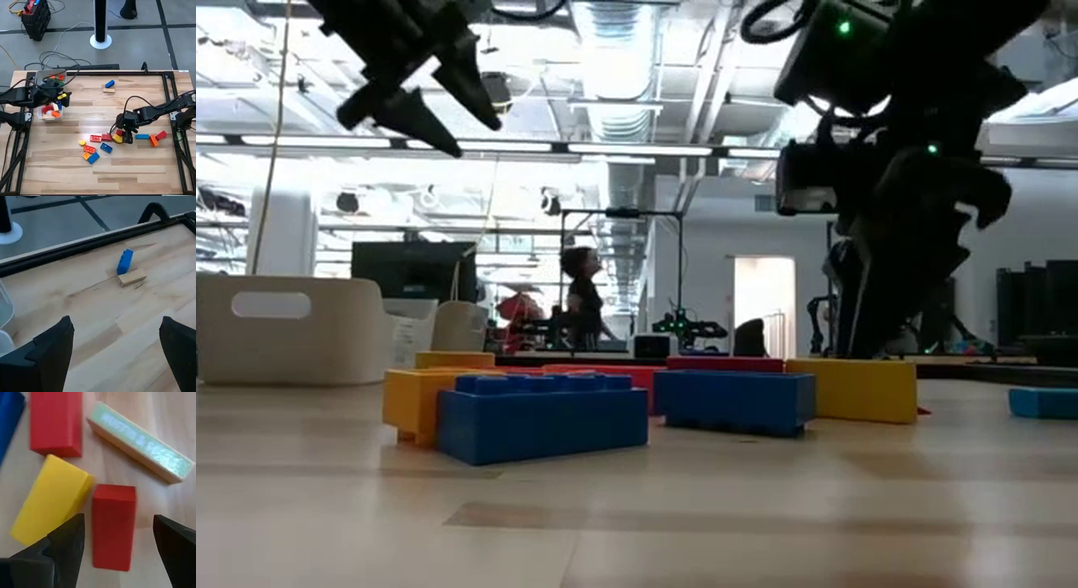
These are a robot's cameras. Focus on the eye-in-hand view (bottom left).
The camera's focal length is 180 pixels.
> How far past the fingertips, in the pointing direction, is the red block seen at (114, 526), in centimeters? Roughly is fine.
1
